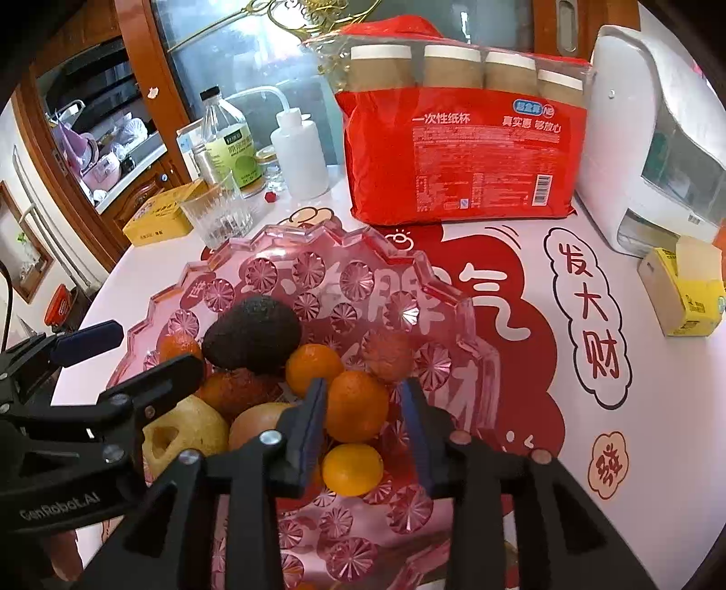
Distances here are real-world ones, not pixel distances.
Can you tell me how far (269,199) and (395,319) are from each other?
0.974ft

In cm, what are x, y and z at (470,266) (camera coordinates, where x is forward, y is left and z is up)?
(25.5, -10.4, 4.5)

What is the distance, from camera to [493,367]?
0.410 ft

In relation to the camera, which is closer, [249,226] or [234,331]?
[234,331]

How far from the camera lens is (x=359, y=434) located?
0.470 feet

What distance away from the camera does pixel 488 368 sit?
0.411ft

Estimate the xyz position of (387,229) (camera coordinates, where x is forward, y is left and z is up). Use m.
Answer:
(0.299, -0.026, 0.093)

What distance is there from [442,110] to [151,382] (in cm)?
27.4

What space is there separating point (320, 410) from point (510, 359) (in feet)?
0.541

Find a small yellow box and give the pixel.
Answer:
[684,285]

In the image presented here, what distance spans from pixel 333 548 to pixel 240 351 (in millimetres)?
137

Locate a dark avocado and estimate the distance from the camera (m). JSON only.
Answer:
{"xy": [252, 331], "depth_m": 0.173}

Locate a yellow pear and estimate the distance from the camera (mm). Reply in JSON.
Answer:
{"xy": [186, 438], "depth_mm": 123}

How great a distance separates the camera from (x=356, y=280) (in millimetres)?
204

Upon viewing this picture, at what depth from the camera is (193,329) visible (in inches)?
8.18

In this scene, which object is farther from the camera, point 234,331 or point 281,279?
point 281,279

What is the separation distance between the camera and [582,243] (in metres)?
0.254

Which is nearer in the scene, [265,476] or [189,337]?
[265,476]

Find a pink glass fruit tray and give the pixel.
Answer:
[385,281]

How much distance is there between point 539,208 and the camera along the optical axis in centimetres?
26.7

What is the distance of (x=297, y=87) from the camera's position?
33.3cm
